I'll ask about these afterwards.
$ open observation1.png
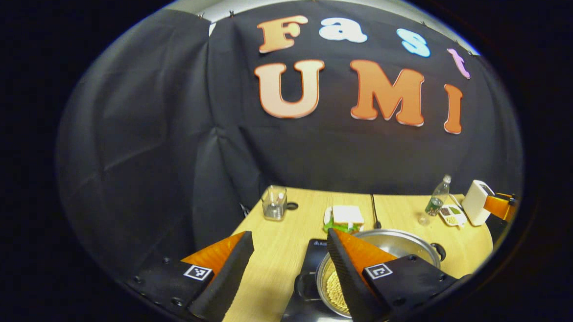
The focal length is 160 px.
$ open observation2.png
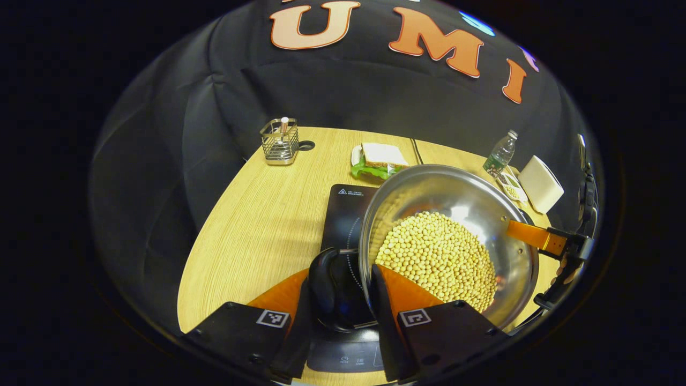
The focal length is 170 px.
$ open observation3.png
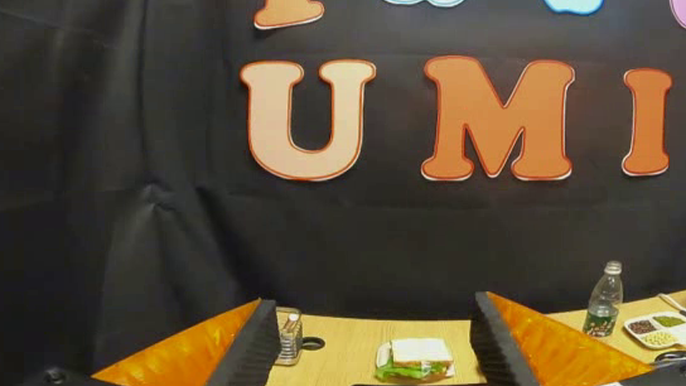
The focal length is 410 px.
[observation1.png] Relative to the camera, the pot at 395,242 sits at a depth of 11.2 inches.
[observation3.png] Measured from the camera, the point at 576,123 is 30.1 inches away.
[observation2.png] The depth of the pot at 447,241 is 8.4 inches.
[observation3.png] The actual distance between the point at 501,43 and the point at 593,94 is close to 9.9 inches.
